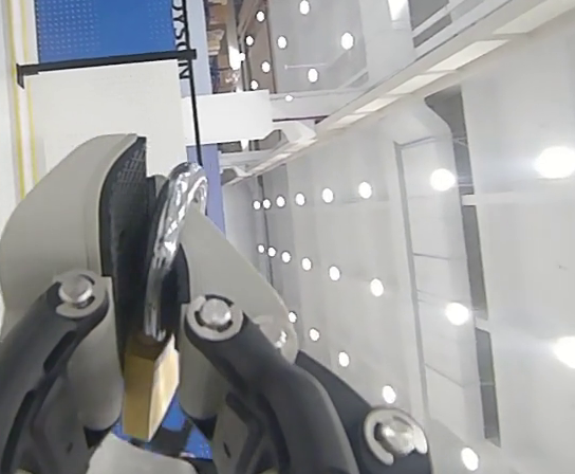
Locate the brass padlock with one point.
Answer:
(147, 386)

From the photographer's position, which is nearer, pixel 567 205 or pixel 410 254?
pixel 567 205

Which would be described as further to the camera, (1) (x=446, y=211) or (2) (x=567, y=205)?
(1) (x=446, y=211)

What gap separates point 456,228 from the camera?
660.2 centimetres

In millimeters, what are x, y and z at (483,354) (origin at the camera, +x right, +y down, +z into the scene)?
(2195, 1335, 6579)

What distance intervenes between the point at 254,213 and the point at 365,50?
3.068 m

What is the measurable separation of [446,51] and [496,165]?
1354mm

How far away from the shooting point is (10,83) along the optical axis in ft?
9.079

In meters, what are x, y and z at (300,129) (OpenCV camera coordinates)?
(0.195, -1.555, 7.509)

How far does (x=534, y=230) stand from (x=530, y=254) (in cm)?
26.0

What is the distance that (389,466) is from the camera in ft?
0.269

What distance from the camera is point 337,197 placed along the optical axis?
8108 mm

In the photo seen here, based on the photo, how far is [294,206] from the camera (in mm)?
8626

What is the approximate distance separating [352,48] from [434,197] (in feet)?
7.314

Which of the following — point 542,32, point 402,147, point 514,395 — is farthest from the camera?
point 402,147

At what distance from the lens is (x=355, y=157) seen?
7.679 meters

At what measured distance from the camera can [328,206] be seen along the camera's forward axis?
8.303 metres

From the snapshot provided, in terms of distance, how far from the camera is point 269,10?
766.1cm
